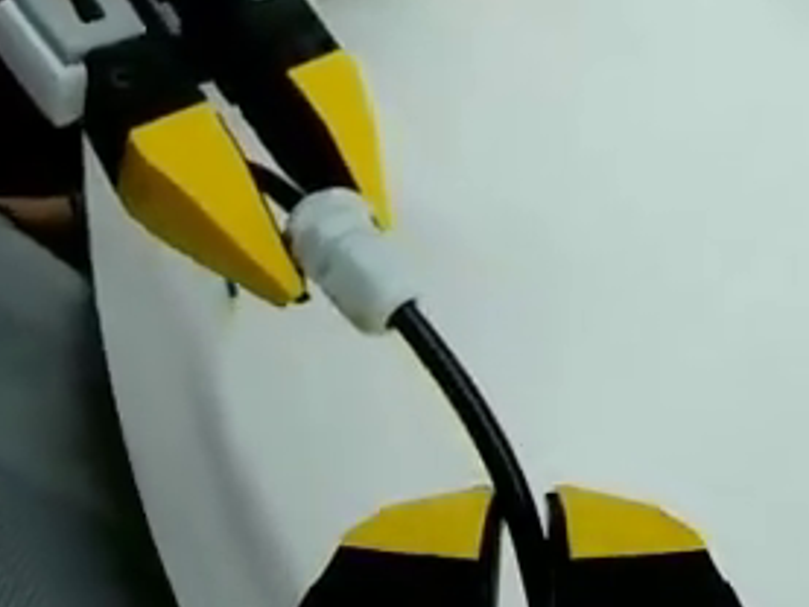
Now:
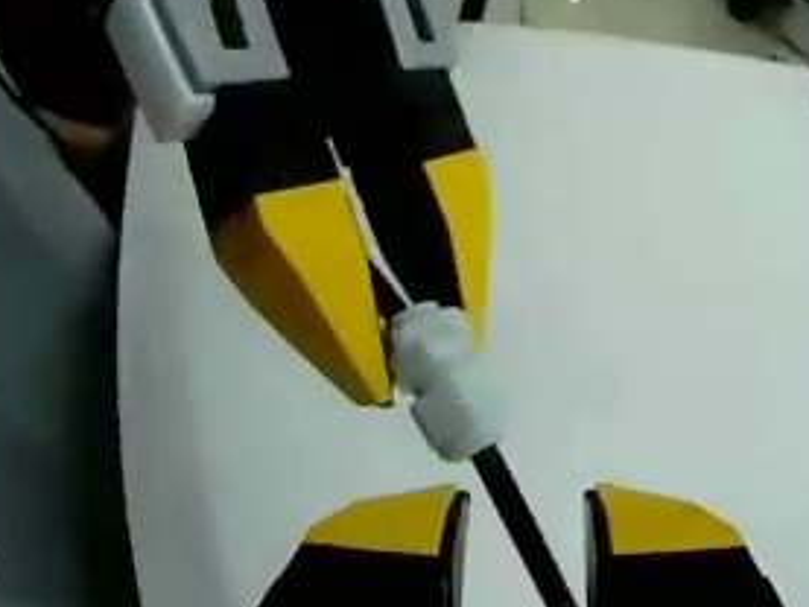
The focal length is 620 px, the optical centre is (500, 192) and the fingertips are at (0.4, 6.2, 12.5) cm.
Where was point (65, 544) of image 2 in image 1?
[108, 585]
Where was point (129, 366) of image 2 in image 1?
[127, 399]
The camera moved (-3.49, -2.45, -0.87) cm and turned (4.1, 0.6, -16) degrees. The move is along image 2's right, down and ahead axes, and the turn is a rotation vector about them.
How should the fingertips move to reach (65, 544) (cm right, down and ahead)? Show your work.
Match in image 1: (108, 585)
Lens distortion: too large to triangulate
Estimated depth ≈ 20.1 cm
Right of the camera ≈ -20.4 cm
Down from the camera ≈ 16.5 cm
Offset = (right, down, depth) - fingertips = (-20.4, 16.5, 20.1) - (0.4, 6.2, 12.5) = (-20.8, 10.3, 7.6) cm
Between the fingers? no
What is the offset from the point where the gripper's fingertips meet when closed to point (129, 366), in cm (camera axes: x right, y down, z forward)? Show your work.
Match in image 1: (127, 399)
Lens distortion: too large to triangulate
Estimated depth ≈ 28.5 cm
Right of the camera ≈ -20.2 cm
Down from the camera ≈ 9.5 cm
Offset = (right, down, depth) - fingertips = (-20.2, 9.5, 28.5) - (0.4, 6.2, 12.5) = (-20.6, 3.3, 16.0) cm
Between the fingers? no
